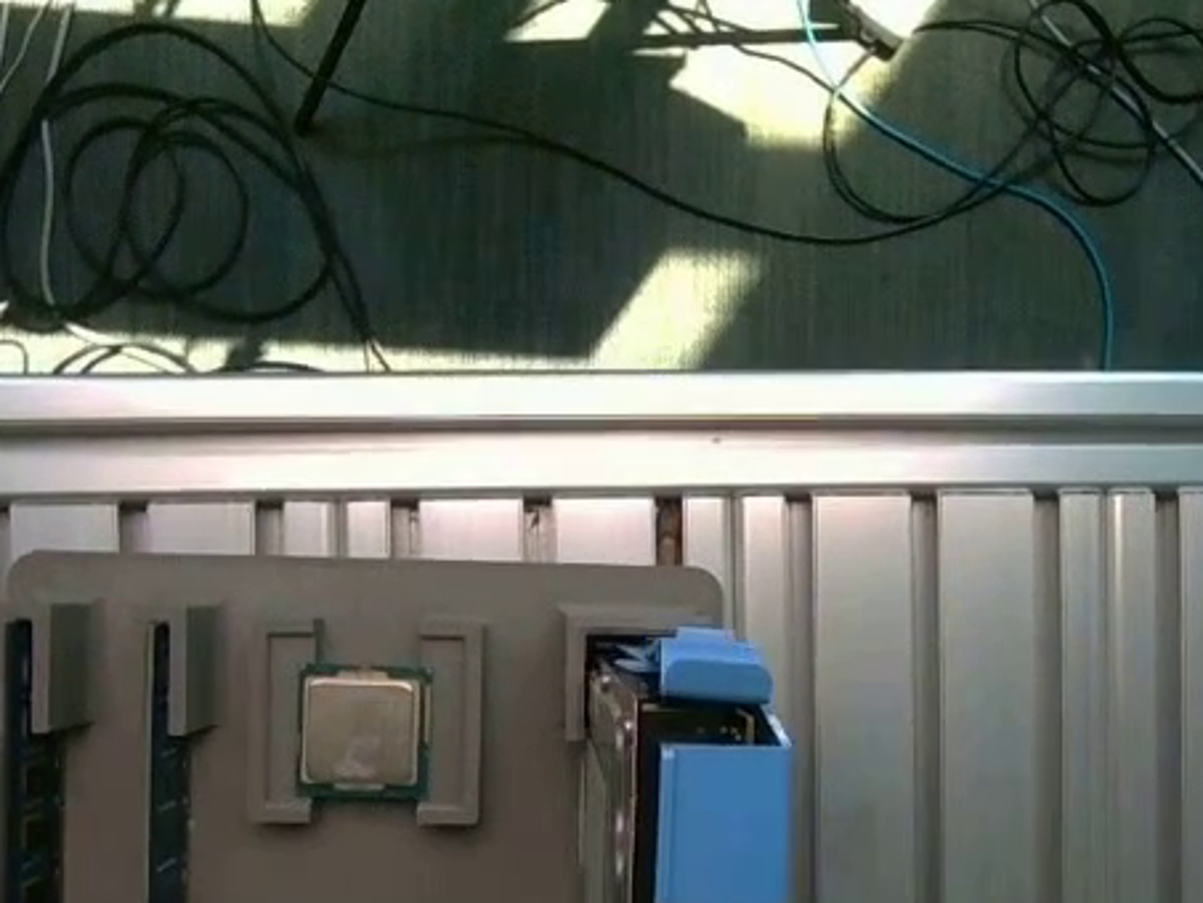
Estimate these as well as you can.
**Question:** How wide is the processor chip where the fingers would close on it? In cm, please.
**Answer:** Roughly 3.5 centimeters.

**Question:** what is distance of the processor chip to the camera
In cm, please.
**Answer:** 29.5 centimeters or so.

